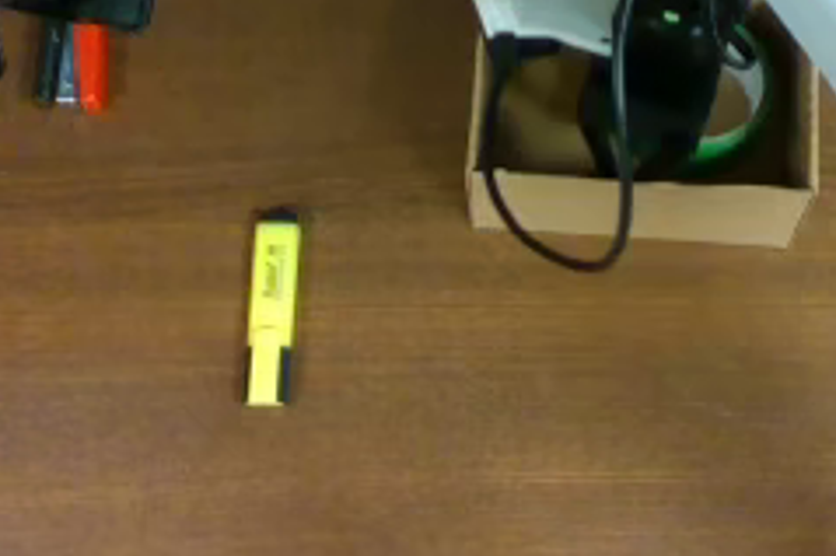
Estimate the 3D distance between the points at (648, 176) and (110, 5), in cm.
29.7
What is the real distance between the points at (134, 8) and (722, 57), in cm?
29.8
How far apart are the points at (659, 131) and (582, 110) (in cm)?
4.1
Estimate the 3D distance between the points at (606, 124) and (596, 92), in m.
0.028
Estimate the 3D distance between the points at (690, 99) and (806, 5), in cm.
17.9
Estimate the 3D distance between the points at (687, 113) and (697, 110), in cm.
0.7
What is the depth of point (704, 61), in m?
0.810
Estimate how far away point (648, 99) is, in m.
0.801
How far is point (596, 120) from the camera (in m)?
0.821
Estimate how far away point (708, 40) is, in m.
0.797
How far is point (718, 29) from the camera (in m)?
0.795
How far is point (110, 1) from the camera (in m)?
0.743
